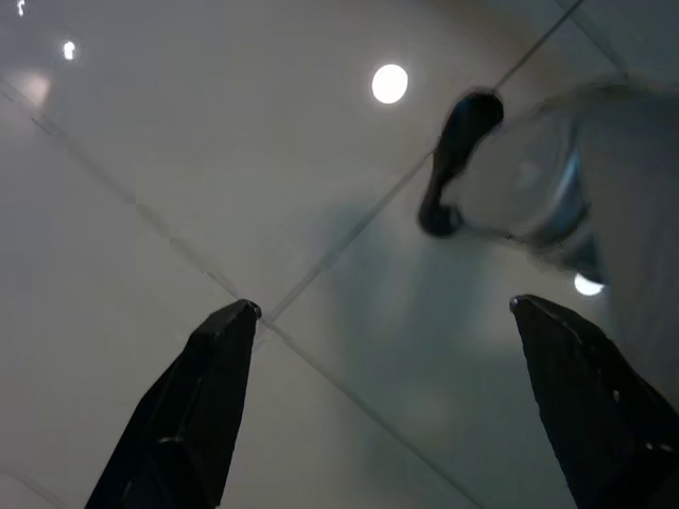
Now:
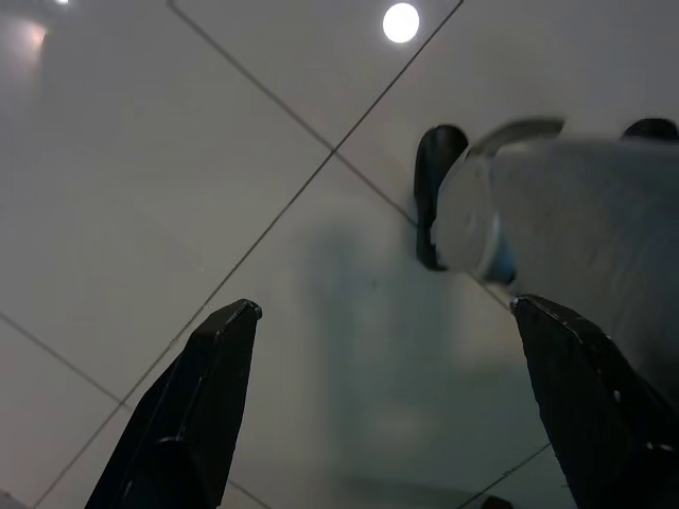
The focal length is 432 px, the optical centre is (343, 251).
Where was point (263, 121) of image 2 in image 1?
hidden
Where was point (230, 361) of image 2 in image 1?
on the gripper
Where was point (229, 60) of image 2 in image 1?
[200, 261]
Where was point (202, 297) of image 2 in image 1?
hidden
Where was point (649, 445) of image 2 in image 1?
on the gripper
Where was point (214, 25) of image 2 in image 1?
[188, 232]
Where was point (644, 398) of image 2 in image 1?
on the gripper
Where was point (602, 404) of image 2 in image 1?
on the gripper
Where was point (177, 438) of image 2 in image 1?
on the gripper
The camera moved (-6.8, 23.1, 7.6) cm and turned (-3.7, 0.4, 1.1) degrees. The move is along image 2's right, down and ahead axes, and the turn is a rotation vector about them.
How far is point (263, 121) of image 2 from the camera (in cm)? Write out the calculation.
Match in image 1: hidden, so can't triangulate
Depth: about 58.1 cm
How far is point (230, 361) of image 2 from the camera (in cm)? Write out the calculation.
Match in image 1: it moves with the camera, so can't triangulate
Depth: about 8.8 cm
